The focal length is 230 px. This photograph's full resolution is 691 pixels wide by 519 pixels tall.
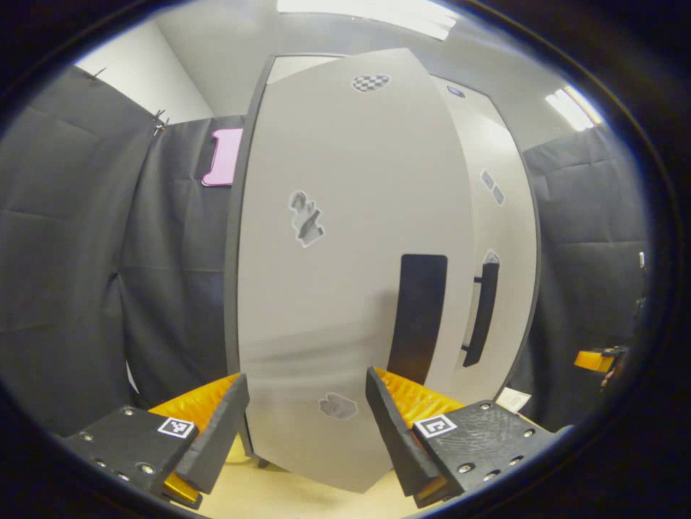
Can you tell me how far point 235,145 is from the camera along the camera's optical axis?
0.831 m

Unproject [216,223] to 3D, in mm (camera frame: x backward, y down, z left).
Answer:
(-804, -169, 511)

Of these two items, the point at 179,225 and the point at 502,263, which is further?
the point at 179,225

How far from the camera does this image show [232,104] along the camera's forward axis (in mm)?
1851

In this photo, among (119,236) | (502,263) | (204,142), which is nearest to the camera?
(502,263)

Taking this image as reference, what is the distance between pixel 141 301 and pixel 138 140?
0.913m

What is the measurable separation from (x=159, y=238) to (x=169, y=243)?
5.7cm

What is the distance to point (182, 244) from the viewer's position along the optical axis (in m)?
0.753

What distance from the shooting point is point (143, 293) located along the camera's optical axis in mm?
659

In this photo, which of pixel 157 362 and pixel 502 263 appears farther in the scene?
pixel 157 362

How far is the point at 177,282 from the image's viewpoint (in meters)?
0.729

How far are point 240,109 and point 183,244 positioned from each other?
2.238 metres

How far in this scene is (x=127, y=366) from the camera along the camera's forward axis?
547 millimetres

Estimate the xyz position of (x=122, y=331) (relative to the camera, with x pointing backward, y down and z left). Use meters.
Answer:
(-0.572, 0.352, 0.913)

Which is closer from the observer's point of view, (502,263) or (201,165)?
(502,263)

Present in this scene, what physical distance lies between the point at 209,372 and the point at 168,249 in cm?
61.8

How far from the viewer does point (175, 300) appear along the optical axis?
2.356ft

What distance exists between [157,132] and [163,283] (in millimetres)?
928

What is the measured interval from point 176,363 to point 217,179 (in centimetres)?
92.6

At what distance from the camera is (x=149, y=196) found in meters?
0.702

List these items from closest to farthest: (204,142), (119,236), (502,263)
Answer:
(502,263)
(119,236)
(204,142)

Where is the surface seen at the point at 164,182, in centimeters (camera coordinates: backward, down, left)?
(-74.2, -41.1, 79.6)

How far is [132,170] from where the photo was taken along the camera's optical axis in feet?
2.116
